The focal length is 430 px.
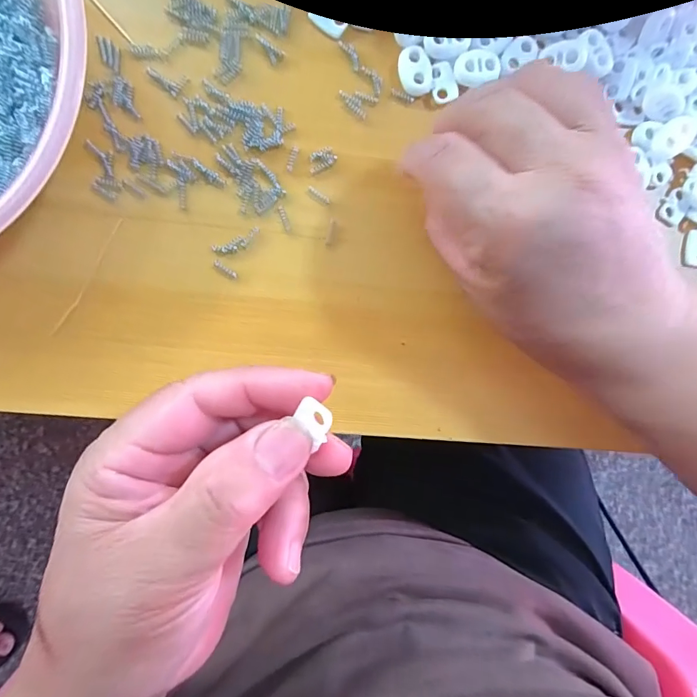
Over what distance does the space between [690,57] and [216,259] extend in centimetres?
24.8

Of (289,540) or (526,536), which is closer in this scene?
(289,540)

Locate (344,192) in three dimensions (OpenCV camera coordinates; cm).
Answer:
(-0.2, -7.4, 20.4)

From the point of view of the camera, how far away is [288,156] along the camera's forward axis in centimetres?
20.1

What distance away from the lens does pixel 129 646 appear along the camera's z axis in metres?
0.12

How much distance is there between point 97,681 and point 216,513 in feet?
0.20

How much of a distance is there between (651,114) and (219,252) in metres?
0.22

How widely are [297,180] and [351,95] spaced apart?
4.8cm

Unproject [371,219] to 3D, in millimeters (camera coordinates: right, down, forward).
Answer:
(11, -61, 205)

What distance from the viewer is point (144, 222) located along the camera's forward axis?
19.7 centimetres

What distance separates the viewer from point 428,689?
0.19 m

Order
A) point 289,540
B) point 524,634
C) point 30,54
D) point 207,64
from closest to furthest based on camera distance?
1. point 289,540
2. point 30,54
3. point 207,64
4. point 524,634

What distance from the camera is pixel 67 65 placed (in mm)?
161

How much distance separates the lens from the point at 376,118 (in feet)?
0.68

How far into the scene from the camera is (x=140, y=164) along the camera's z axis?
195mm

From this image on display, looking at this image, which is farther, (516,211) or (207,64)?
(207,64)

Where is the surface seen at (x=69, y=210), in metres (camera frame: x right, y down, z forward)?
(-0.124, -0.062, 0.191)

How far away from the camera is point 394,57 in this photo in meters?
0.20

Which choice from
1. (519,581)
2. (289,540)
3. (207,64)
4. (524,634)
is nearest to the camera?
(289,540)

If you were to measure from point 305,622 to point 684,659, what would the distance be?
26.6 centimetres

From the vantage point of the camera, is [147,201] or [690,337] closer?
[690,337]

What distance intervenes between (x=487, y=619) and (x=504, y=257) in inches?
7.81

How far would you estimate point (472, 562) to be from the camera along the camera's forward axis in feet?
0.86
